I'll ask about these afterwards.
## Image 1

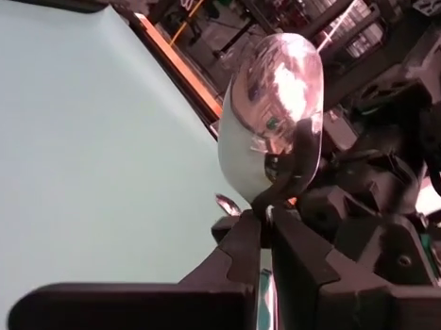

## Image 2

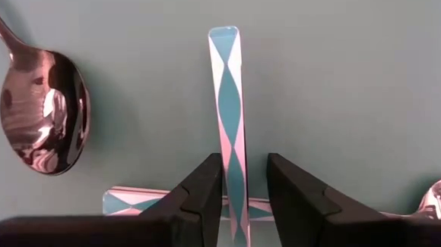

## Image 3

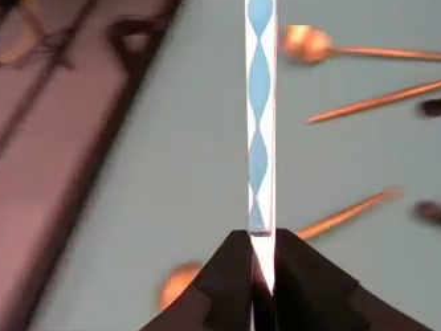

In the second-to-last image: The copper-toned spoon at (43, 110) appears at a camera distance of 4 in.
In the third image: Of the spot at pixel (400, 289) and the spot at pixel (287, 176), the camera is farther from the spot at pixel (287, 176).
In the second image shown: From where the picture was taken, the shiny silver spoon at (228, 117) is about 4 in away.
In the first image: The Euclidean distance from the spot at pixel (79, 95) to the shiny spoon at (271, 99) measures 14 in.
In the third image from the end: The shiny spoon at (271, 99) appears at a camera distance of 4 in.
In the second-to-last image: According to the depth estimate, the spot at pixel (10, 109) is 4 in from the camera.
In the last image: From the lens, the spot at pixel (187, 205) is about 15 in away.
